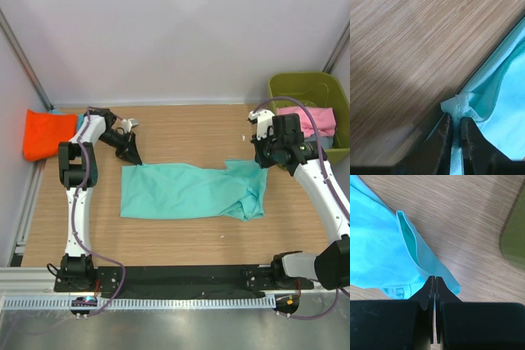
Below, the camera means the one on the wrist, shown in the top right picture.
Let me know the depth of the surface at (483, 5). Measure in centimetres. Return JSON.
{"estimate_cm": 14.0}
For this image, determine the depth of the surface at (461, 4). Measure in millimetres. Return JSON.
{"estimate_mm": 126}
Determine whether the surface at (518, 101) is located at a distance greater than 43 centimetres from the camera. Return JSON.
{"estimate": false}
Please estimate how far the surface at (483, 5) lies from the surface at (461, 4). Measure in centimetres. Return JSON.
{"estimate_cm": 2.0}
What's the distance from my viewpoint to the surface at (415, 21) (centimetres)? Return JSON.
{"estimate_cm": 11.0}
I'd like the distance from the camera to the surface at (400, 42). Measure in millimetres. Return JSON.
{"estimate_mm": 109}
